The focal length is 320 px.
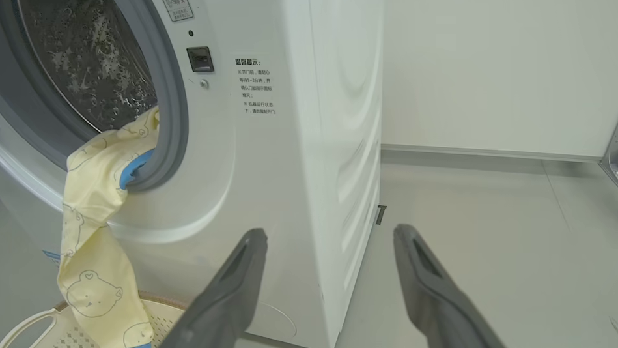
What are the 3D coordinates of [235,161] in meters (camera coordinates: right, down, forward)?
(-0.073, -0.011, 0.327)

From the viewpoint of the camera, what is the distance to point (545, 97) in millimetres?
725

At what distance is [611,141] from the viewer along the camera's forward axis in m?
0.740

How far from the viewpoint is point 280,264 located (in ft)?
1.296

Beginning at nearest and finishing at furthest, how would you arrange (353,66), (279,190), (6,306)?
(279,190), (353,66), (6,306)

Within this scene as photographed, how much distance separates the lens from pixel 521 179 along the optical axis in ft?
2.666

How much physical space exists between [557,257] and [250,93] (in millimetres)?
686

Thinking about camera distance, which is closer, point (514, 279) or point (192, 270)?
point (192, 270)

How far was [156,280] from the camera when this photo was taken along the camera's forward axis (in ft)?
1.728

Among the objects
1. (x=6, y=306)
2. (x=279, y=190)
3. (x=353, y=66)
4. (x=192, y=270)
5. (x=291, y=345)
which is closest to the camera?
(x=279, y=190)

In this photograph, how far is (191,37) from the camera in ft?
0.962

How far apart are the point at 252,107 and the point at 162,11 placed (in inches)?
4.47

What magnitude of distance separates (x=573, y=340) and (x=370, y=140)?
1.557ft

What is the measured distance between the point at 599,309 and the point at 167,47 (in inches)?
29.65

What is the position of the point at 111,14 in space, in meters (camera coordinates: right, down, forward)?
(-0.373, -0.302, 0.643)

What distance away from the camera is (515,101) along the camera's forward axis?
29.32 inches

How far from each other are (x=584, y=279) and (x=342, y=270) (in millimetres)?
481

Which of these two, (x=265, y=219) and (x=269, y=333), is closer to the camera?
(x=265, y=219)

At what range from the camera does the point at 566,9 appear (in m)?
0.635

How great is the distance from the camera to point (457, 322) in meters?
0.066

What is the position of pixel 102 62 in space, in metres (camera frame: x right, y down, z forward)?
(-0.376, -0.203, 0.617)

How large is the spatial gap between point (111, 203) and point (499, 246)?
70.0 cm
